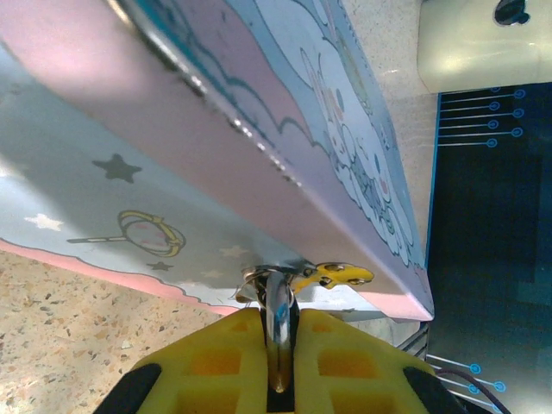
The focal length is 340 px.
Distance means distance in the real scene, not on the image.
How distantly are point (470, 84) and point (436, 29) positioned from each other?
0.345 ft

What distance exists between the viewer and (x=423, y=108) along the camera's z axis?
552 mm

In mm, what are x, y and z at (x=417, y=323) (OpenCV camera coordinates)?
(257, 212, 603)

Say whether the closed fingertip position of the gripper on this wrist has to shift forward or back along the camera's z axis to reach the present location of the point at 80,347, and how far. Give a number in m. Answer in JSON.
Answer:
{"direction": "forward", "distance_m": 0.042}

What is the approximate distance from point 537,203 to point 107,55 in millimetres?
731

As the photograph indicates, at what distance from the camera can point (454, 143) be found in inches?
26.81

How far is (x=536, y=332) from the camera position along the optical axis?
0.568 metres

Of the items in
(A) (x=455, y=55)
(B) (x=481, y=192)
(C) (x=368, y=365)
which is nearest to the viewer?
(C) (x=368, y=365)

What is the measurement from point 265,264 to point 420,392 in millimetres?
44

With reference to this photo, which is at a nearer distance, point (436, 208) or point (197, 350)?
point (197, 350)

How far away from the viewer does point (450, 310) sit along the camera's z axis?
2.125 feet

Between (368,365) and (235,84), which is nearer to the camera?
(235,84)

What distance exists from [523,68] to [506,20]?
6.8cm

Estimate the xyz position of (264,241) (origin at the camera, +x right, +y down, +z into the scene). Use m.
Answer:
(-0.003, 0.008, 0.074)

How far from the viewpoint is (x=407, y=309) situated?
119 mm

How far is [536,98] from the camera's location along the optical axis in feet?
1.987

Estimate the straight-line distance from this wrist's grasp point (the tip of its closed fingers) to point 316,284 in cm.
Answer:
1.7

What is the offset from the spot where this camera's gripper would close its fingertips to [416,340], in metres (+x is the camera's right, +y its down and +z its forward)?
(0.253, 0.208, 0.511)

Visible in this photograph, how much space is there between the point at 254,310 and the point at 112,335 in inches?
3.63

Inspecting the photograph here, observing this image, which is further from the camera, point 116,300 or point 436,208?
point 436,208

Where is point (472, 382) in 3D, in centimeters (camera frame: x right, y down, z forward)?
(34.2, 30.6, 57.8)

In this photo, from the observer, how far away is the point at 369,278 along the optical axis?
91 millimetres

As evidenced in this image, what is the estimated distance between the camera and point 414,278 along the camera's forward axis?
11.6cm

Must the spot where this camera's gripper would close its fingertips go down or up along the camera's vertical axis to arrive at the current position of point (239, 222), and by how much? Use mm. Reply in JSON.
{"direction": "up", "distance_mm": 31}

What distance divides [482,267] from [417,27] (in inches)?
17.39

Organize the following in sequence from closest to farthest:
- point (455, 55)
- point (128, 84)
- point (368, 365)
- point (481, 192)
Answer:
point (128, 84) < point (368, 365) < point (455, 55) < point (481, 192)

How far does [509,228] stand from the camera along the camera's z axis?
0.609m
